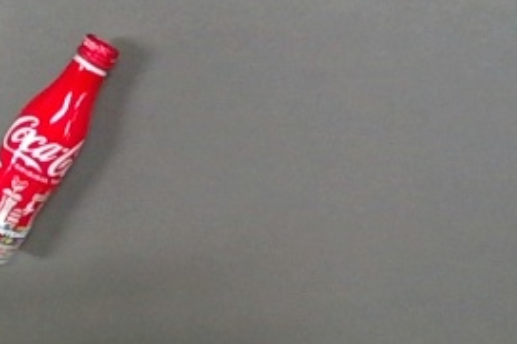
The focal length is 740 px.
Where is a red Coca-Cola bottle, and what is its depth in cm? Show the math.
Pixel: (37, 152)
Edge pixels: (9, 132), (69, 168)
Apparent size = √((69 - 9)² + (168 - 132)²) = 70 px
Real size ≈ 5.1 cm
Distance from the camera = focal length × real size / apparent size = 740 × 5.1 / 70 = 53.9 cm
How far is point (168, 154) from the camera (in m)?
0.578
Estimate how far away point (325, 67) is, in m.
0.563
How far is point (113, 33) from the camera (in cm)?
56.5
